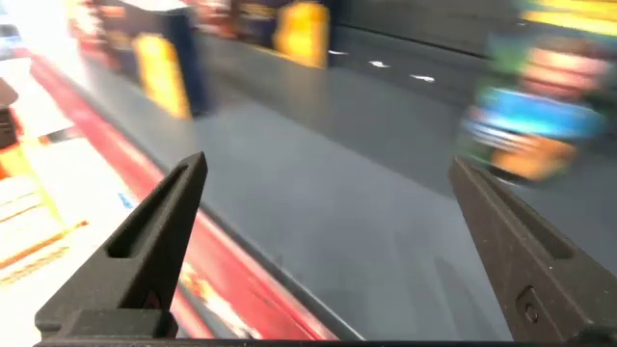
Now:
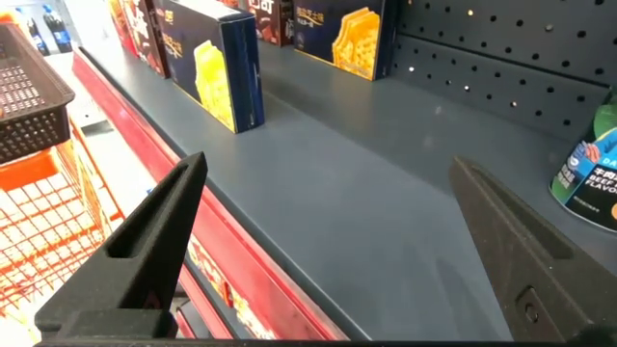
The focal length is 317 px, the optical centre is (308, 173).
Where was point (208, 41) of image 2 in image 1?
[158, 35]
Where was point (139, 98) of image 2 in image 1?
[95, 95]
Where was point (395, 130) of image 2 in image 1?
[338, 113]
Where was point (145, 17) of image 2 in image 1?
[96, 15]
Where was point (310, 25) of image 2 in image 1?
[262, 20]
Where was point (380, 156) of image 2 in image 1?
[322, 136]
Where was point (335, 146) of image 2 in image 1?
[282, 129]
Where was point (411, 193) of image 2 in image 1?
[346, 165]
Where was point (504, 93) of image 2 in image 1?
[437, 77]
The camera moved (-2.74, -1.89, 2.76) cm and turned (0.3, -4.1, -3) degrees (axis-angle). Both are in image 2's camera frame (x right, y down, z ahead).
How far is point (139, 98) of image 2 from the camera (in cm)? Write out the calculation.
Same point in image 1: (95, 95)
Lens distortion: small
With the camera's turn undone = (95, 95) rotated by (-0.3, 4.1, 3) degrees = (131, 90)
Parallax in x = 131 − 139 = -8 px, too small to triangulate
Depth ≈ 37.1 cm
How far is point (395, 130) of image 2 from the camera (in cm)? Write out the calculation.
Same point in image 1: (338, 113)
Lens distortion: small
With the camera's turn undone = (338, 113) rotated by (-0.3, 4.1, 3) degrees = (364, 116)
Parallax in x = 364 − 395 = -31 px
Pixels from centre = 364 − 308 = 56 px
Depth = (focal length × move right − pixels from centre × move ahead) ÷ parallax = (317 × (-2.74) − 56 × 2.76) ÷ (-31) = (-868.58 − 154.56) ÷ (-31) = -1023.14 ÷ (-31) = 33.0 cm
